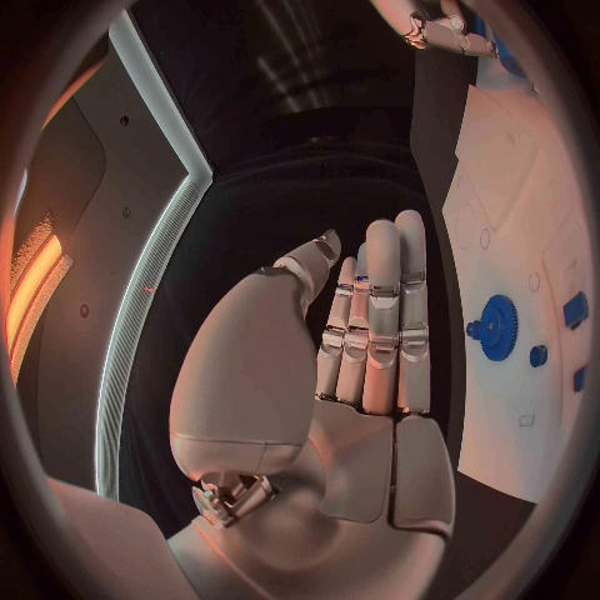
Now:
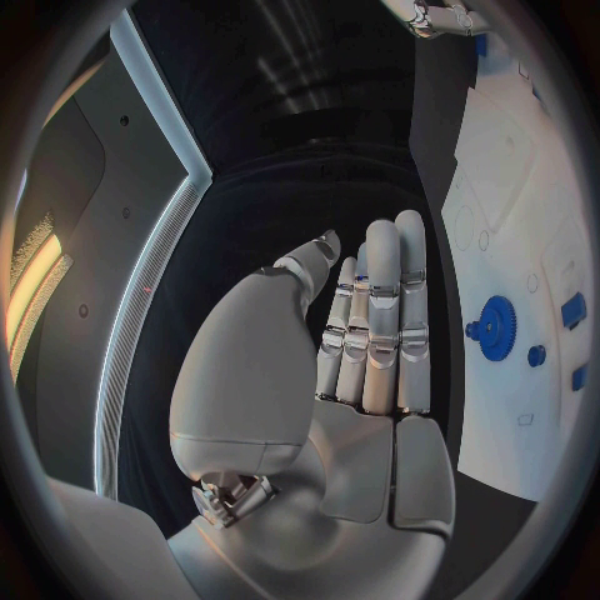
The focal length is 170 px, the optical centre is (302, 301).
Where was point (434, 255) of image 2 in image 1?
[435, 254]
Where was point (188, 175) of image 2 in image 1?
[188, 175]
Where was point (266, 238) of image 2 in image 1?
[266, 237]
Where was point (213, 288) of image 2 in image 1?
[213, 287]
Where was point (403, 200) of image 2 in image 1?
[403, 197]
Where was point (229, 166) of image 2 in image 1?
[229, 166]
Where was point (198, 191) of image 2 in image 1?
[198, 191]
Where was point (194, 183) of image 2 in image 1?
[194, 182]
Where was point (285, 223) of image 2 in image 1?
[285, 222]
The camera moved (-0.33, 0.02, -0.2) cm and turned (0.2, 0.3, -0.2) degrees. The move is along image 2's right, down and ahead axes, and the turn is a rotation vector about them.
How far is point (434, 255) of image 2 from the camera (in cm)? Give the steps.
Same point in image 1: (435, 254)
Lens distortion: too large to triangulate
Depth ~ 46.1 cm
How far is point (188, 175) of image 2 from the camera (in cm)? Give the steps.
Same point in image 1: (188, 175)
Lens distortion: too large to triangulate
Depth ~ 111.4 cm
